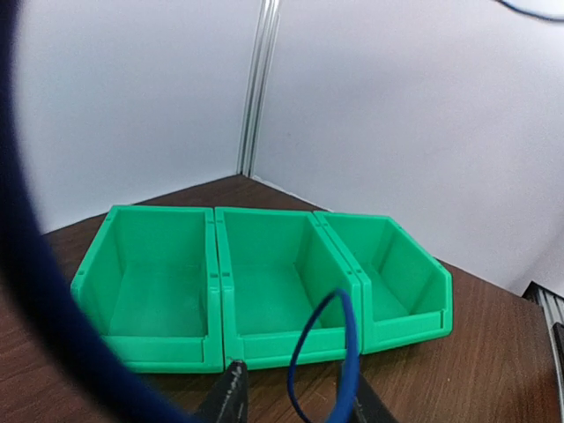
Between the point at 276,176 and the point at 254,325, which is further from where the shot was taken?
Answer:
the point at 276,176
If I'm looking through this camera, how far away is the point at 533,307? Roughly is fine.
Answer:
0.38 meters
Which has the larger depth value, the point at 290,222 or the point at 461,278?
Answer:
the point at 461,278
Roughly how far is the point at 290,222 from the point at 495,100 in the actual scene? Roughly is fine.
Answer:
0.41 meters
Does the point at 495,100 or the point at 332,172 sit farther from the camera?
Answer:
the point at 332,172
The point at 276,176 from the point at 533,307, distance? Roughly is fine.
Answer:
0.62 meters
